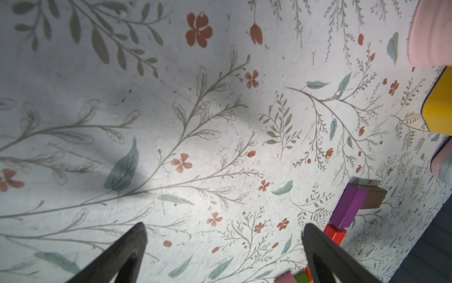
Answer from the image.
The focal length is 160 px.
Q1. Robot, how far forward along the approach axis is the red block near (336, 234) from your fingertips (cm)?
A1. Roughly 7.9 cm ahead of the tips.

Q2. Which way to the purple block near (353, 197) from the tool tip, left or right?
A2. Right, judging by the image.

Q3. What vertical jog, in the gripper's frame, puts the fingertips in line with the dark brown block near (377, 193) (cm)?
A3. Go 7.8 cm down.

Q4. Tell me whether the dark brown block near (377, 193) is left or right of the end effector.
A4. right

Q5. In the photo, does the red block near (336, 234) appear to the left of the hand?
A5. No

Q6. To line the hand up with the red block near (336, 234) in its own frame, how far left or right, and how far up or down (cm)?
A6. Go 15.4 cm right and 11.8 cm down.

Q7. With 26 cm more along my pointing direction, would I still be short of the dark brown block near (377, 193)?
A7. No

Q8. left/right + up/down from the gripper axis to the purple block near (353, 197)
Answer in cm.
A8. Move 16.7 cm right and 6.6 cm down.

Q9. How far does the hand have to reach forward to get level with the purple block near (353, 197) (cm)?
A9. Something like 9.1 cm.

